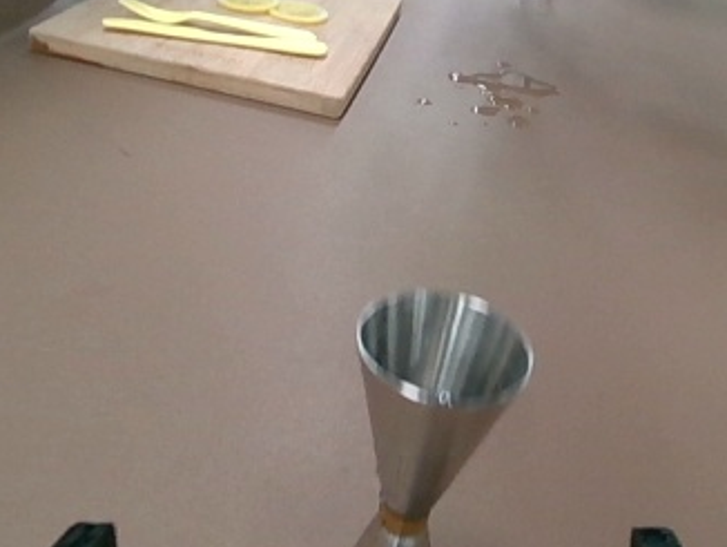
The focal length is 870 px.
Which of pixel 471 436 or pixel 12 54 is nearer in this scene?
pixel 471 436

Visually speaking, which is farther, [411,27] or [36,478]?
[411,27]

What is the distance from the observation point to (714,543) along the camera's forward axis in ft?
1.116

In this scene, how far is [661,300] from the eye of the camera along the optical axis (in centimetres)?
49.5

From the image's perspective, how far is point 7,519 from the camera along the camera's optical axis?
0.304 metres

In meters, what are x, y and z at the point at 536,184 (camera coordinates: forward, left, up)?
(0.603, -0.123, 0.064)

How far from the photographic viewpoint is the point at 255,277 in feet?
1.466

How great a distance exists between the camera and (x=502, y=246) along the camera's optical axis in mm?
516

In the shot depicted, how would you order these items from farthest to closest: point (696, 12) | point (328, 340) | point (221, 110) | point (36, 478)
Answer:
point (696, 12) → point (221, 110) → point (328, 340) → point (36, 478)

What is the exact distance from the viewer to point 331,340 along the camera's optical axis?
16.28 inches

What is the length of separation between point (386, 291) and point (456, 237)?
81 millimetres

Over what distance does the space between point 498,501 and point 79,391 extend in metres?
0.173

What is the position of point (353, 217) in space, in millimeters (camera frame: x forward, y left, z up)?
(518, 5, 34)

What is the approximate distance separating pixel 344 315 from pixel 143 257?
0.350ft

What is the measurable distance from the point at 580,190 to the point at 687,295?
13.1cm

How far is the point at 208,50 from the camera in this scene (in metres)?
0.665

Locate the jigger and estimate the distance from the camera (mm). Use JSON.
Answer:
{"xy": [420, 476], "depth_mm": 235}

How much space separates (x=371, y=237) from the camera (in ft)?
1.644
